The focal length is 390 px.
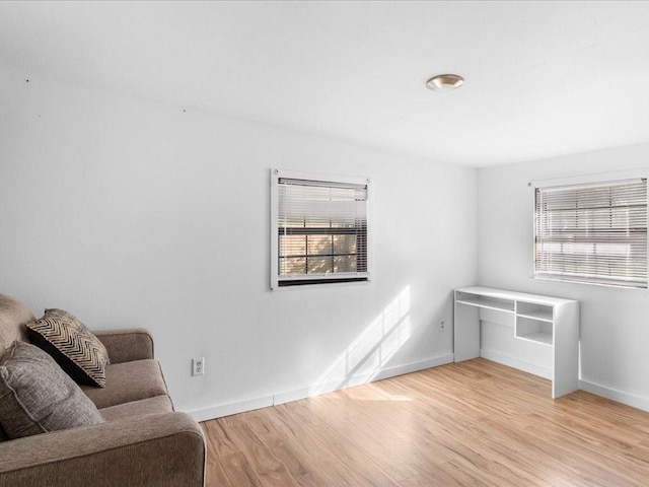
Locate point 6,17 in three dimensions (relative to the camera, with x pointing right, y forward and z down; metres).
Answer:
(-1.33, 1.63, -0.94)

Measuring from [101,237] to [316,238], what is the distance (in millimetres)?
1603

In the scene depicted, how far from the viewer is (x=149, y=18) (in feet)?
5.30

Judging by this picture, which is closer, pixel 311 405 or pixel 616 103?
pixel 616 103

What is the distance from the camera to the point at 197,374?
2.80 meters

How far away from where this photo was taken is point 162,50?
6.16 feet

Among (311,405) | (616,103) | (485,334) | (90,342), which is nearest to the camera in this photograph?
(90,342)

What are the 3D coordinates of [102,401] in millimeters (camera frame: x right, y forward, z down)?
(-1033, 1824, 735)

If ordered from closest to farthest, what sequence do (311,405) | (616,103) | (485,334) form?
1. (616,103)
2. (311,405)
3. (485,334)

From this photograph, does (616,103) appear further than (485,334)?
No

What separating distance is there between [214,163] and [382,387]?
7.93ft

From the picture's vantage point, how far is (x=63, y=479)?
1.10m

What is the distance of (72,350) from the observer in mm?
1883

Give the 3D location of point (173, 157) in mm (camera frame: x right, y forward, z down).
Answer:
(-1039, 2699, -591)

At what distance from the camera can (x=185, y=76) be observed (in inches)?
86.0

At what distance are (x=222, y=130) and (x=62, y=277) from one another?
4.67ft

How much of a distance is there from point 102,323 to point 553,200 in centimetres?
399

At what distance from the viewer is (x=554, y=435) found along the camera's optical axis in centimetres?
266

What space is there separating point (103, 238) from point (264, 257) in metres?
1.10

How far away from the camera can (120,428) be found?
1.24 m

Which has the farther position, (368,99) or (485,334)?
(485,334)

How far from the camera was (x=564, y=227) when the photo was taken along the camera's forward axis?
3750mm

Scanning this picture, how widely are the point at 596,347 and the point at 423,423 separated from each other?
6.02 feet
